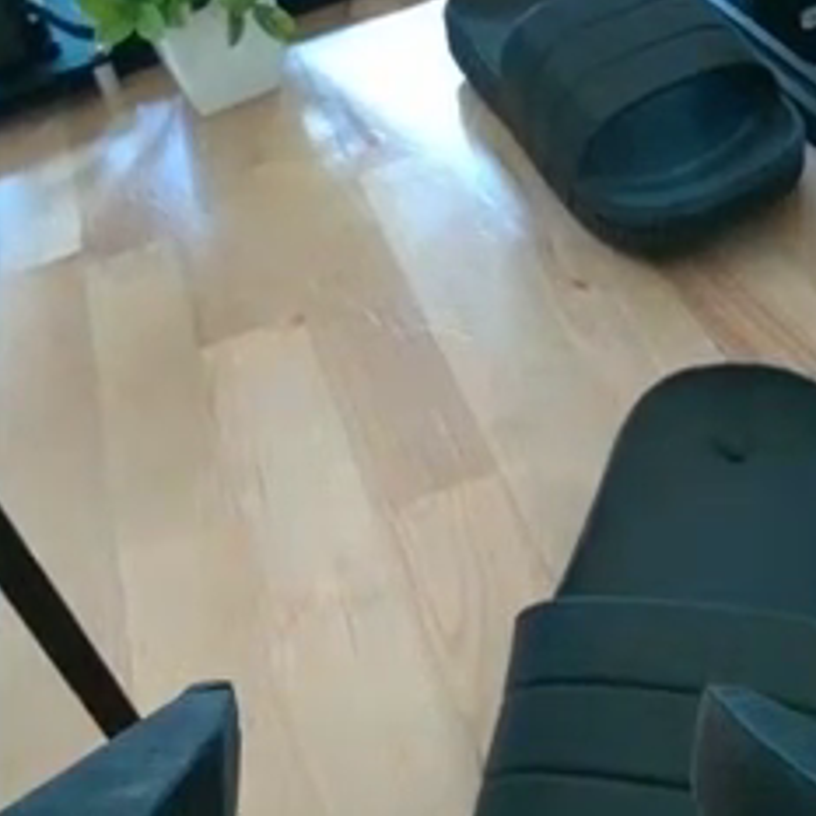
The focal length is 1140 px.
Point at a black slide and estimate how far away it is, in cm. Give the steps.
Location: (614, 68)
Edges: (533, 158), (719, 15)
Size in pixels = √((719 - 533)² + (158 - 15)²) = 235 px
True size ≈ 9.7 cm
Depth = focal length × true size / size in pixels = 1140 × 9.7 / 235 = 47.1 cm
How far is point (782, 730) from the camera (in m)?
0.093
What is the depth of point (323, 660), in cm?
35.3
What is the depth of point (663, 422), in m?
0.353
